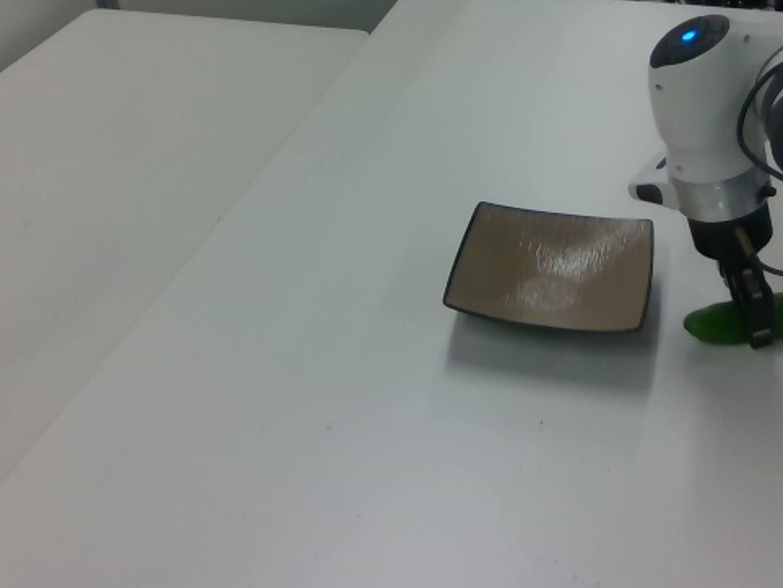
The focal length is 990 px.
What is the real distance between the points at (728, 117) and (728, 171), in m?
0.056
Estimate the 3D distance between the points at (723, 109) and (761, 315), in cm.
22.9
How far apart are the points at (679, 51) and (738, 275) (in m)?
0.247
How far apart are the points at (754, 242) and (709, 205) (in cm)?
7.0
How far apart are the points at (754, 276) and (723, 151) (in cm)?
15.4
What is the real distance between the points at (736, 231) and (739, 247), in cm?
1.8
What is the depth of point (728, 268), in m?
0.997
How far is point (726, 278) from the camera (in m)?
0.999
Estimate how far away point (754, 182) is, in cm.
91.3
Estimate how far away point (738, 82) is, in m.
0.860
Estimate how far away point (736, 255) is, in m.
0.963
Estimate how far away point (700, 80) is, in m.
0.851
